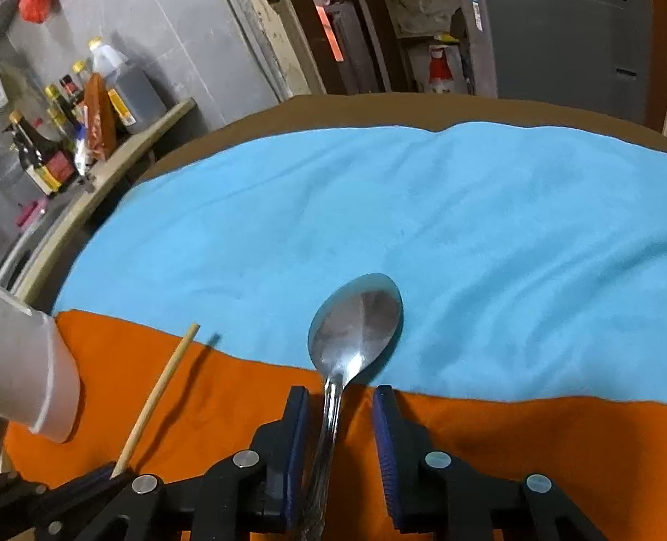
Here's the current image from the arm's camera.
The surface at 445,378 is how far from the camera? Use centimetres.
The depth is 11 cm.
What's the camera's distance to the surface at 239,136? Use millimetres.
About 255 mm.
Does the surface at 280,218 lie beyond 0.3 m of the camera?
no
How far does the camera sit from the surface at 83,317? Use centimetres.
20 cm or so.
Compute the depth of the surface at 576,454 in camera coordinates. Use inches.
Around 3 in.
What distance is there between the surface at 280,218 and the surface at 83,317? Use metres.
roughly 0.17 m
